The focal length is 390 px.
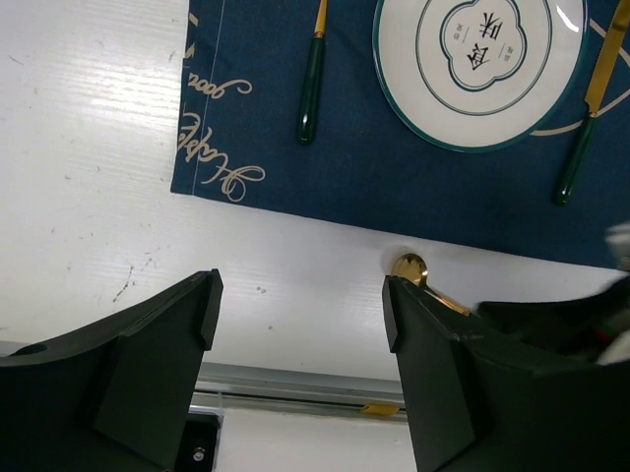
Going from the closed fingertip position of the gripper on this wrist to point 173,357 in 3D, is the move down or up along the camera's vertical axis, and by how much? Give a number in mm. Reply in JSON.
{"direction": "down", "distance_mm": 18}

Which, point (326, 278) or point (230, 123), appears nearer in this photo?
point (230, 123)

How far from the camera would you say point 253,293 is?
364 mm

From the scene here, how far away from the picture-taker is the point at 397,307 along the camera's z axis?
0.133m

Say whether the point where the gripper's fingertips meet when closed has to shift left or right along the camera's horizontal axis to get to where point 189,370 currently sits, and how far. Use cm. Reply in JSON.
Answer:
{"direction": "left", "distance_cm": 3.5}

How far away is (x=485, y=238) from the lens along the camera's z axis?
370 millimetres

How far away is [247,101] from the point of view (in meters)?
0.315

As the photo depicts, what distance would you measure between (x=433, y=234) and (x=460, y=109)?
113 mm

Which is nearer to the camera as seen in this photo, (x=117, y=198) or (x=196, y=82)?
(x=196, y=82)

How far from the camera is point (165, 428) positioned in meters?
0.106

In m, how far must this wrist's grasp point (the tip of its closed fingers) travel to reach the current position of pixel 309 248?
0.208

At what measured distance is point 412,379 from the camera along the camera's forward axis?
0.373ft

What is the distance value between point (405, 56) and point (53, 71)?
0.279m

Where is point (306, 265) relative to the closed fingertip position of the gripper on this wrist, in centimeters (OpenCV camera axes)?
(-0.2, 0.7, 21.2)

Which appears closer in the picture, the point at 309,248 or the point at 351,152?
the point at 351,152

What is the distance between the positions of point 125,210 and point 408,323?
0.290m

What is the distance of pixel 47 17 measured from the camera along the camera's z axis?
0.288 m

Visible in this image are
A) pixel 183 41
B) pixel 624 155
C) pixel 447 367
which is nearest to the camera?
pixel 447 367

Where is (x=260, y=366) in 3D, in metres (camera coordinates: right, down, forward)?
(-0.055, 0.127, 0.386)

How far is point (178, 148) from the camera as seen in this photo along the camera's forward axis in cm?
31.4

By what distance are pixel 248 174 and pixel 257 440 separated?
0.274 meters

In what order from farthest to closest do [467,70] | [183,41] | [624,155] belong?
[624,155] → [467,70] → [183,41]

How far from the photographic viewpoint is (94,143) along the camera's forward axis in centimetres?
31.4

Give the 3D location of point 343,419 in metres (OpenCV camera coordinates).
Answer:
(0.029, 0.189, 0.405)

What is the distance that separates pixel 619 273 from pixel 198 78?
0.455m

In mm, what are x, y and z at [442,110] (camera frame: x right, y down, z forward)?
(109, -111, 330)

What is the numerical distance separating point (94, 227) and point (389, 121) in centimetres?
27.0
